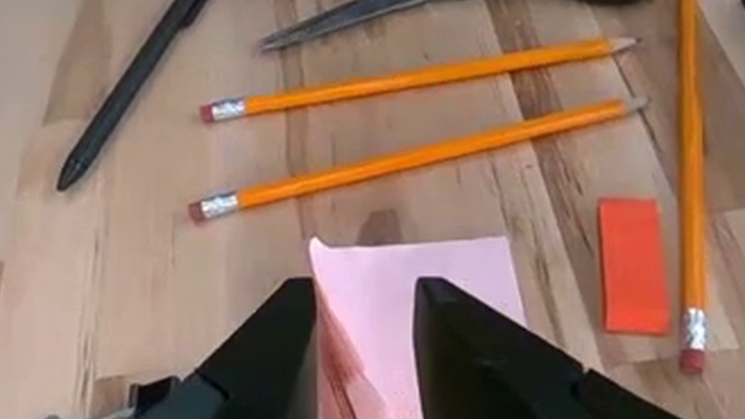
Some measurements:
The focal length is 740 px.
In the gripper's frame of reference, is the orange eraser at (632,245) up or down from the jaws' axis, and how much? Down: 58 mm
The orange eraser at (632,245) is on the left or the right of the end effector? Right
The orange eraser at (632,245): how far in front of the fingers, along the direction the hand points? ~138 mm
